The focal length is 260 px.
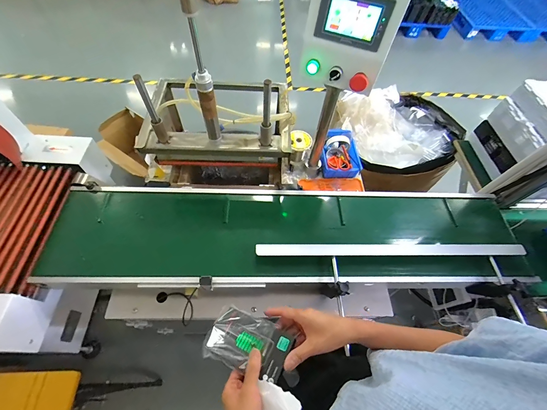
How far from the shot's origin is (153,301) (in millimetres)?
725

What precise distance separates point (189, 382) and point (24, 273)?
0.882 m

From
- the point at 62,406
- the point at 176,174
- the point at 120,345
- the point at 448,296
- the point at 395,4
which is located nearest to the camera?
the point at 395,4

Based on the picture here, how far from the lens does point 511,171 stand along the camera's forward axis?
0.862 m

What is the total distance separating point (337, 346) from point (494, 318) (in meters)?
0.235

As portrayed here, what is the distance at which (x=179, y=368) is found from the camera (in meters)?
1.226

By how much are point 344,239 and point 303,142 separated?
38.6cm

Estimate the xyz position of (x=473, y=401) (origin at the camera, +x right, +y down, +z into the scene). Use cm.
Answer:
(17.9, 17.6, 23.1)

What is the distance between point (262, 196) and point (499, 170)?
85.8 centimetres

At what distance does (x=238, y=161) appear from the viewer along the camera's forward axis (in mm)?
724

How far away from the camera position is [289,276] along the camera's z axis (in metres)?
0.704

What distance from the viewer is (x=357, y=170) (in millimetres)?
913

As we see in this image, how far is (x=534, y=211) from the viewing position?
91.6 centimetres

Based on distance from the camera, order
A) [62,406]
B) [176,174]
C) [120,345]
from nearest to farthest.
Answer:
[62,406] < [176,174] < [120,345]

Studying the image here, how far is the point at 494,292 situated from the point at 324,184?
1.877ft

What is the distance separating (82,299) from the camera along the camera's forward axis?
114.3 centimetres

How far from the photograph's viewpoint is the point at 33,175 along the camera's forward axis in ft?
2.675

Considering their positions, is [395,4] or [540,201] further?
[540,201]

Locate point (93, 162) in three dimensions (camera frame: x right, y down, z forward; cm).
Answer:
(-62.5, -14.6, 89.5)

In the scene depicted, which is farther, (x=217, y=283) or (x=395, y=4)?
(x=217, y=283)

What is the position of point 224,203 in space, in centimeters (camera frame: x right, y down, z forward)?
(-15.5, -0.3, 81.2)

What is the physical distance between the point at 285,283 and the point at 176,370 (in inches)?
35.86

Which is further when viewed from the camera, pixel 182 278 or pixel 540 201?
pixel 540 201
